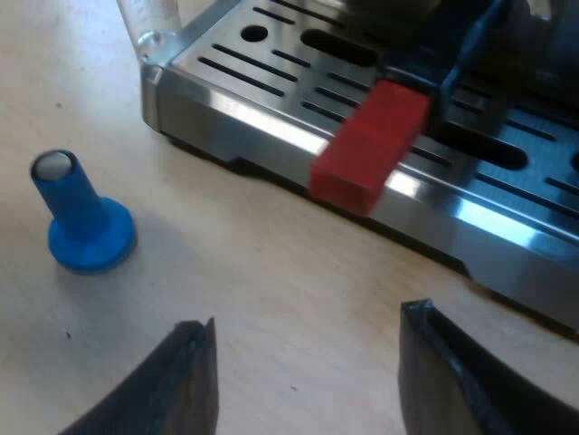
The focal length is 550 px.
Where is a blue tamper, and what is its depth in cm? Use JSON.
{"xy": [81, 222], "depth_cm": 31.6}
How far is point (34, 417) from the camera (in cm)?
28.6
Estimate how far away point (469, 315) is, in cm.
31.5
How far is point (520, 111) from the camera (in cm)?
32.8
